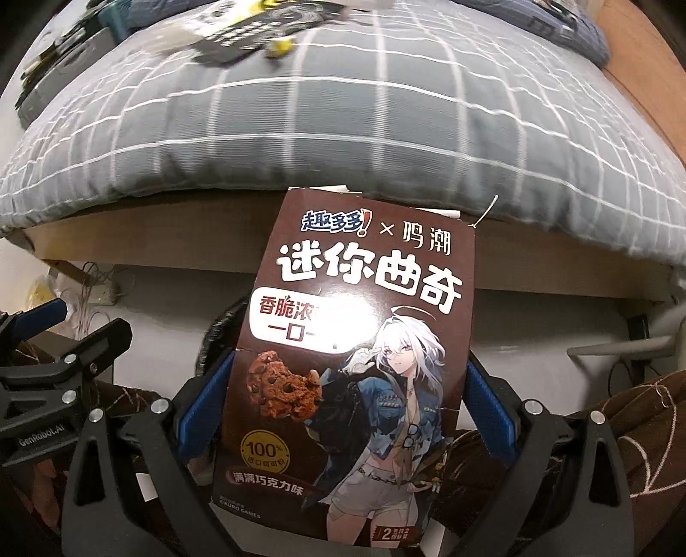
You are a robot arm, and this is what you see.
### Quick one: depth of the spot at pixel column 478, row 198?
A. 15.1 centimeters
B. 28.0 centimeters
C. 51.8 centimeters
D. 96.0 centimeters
A

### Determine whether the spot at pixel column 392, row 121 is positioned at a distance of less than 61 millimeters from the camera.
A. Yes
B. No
B

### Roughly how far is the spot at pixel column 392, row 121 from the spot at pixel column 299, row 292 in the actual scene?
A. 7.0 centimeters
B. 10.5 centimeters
B

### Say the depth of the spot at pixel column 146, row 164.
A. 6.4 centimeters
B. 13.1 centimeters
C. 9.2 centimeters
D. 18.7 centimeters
B

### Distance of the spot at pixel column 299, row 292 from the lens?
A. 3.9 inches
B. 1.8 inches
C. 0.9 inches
A

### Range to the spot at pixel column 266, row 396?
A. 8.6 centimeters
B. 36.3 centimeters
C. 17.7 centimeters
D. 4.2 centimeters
A

